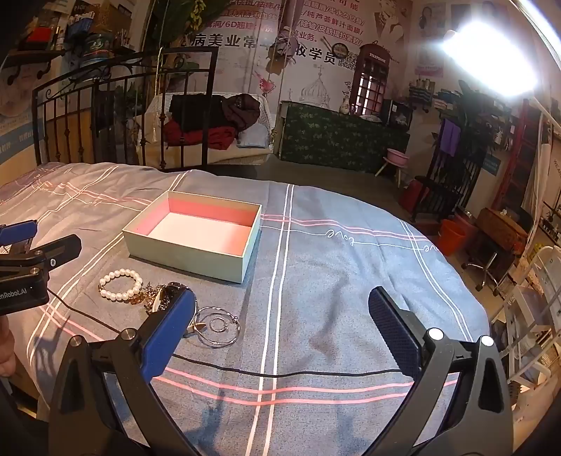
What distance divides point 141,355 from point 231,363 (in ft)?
0.529

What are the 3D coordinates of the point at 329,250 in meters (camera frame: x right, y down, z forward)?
(0.089, 0.044, 0.378)

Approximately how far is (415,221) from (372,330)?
6.097 feet

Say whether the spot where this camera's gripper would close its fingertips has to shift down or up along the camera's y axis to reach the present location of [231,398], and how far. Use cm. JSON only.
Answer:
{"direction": "down", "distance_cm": 12.1}

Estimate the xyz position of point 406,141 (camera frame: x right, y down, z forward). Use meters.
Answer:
(1.891, -1.269, 2.640)

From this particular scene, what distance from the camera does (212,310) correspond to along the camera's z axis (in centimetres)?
24.0

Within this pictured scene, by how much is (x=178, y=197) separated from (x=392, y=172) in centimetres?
307.3

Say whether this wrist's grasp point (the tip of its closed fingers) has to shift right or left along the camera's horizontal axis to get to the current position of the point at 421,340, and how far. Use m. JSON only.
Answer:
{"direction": "right", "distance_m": 0.051}

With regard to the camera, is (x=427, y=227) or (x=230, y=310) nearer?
(x=230, y=310)

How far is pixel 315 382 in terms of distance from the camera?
0.563 feet

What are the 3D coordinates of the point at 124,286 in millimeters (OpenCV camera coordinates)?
(-212, 82, 231)

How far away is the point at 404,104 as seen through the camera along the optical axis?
8.141 ft

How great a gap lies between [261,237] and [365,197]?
1.873 metres

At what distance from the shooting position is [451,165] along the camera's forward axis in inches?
59.32

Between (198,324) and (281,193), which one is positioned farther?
(281,193)

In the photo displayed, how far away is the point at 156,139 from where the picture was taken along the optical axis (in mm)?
1329

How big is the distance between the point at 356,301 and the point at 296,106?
2.408m

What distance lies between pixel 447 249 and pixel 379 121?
6.509ft

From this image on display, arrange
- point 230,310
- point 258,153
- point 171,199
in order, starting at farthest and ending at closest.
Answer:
point 258,153
point 171,199
point 230,310

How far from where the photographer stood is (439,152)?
134.8cm

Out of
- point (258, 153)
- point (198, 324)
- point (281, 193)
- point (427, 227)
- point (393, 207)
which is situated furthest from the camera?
point (393, 207)

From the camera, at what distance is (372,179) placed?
8.483 ft

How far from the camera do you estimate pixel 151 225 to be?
1.135 ft

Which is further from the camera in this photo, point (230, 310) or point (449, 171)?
point (449, 171)

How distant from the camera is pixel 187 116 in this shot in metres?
1.452

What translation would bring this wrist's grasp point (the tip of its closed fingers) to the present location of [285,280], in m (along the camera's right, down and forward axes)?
(0.008, 0.042, 0.177)

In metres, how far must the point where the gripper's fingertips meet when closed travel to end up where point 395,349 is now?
0.077
